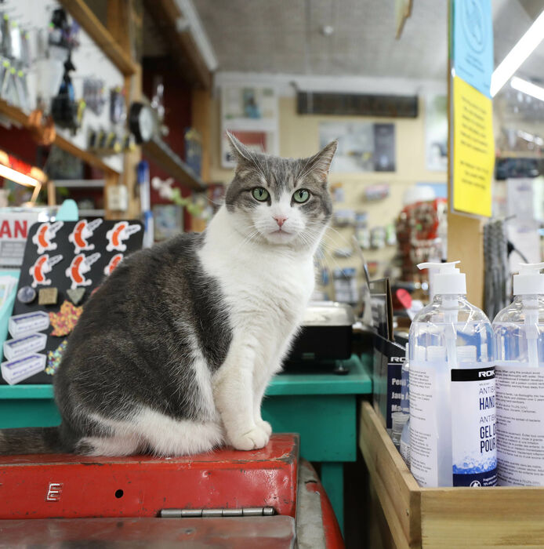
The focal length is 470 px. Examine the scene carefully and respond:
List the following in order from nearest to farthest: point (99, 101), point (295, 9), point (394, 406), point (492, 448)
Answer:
1. point (492, 448)
2. point (394, 406)
3. point (99, 101)
4. point (295, 9)

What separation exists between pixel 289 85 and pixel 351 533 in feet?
17.0

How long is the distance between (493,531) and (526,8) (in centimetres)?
135

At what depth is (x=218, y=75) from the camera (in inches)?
217

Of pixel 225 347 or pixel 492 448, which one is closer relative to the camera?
pixel 492 448

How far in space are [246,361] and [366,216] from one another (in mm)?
4878

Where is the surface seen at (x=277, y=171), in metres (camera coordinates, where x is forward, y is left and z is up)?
(1.02, -0.01, 0.23)

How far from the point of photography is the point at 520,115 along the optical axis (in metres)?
1.77

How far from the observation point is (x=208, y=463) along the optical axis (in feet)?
2.47

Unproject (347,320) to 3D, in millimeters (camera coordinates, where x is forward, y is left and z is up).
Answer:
(1143, -186, -113)

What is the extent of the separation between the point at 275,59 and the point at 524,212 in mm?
4053

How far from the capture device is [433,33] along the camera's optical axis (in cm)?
446

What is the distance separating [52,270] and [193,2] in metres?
3.60

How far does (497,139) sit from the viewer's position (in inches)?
64.0

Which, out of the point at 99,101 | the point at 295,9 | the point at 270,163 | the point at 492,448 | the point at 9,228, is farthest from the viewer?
the point at 295,9

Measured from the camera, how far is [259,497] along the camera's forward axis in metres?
0.70

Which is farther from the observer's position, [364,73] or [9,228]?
[364,73]

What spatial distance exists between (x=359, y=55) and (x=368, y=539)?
493cm

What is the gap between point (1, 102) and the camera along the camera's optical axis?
193cm

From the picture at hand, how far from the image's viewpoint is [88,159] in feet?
9.54

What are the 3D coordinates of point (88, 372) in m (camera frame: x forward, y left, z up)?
(0.83, 0.33, -0.18)

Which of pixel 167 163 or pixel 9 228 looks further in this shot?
pixel 167 163

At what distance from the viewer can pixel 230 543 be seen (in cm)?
59
